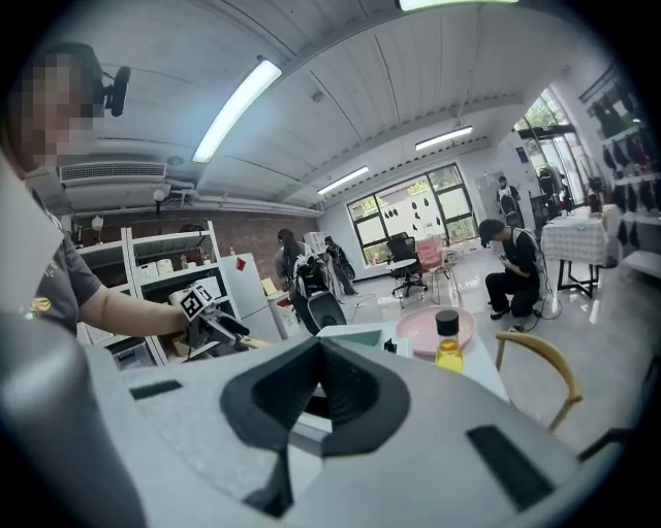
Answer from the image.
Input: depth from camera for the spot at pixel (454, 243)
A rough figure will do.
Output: Roughly 3.7 meters
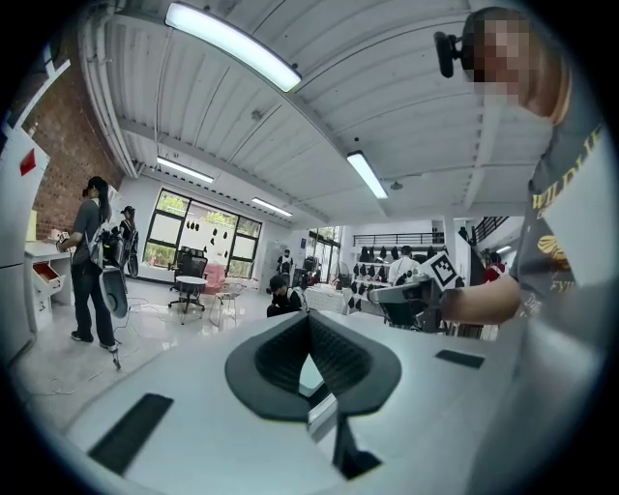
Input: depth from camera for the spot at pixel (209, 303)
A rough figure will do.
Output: Roughly 2.8 meters
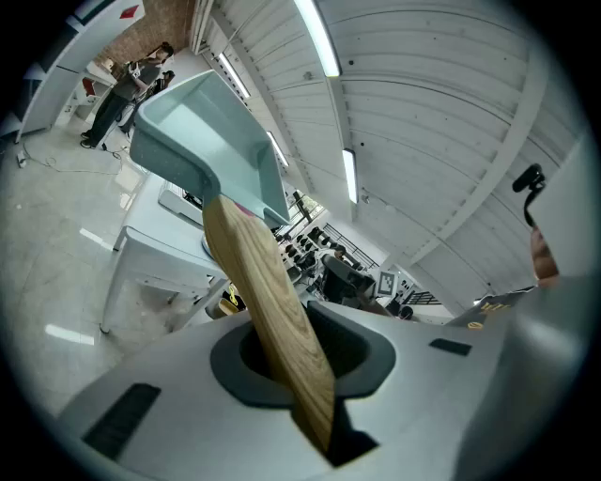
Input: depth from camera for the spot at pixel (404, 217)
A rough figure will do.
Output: Roughly 2.4 meters
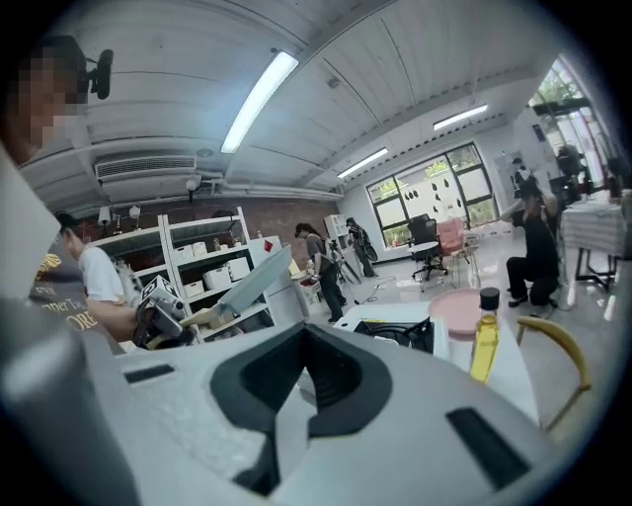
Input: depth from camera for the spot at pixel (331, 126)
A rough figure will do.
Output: Roughly 2.1 meters
